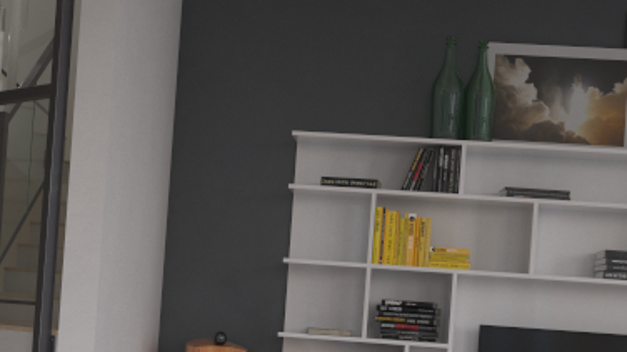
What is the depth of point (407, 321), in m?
7.03
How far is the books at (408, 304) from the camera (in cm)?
704.1
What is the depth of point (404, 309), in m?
7.05
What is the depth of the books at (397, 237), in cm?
706.2
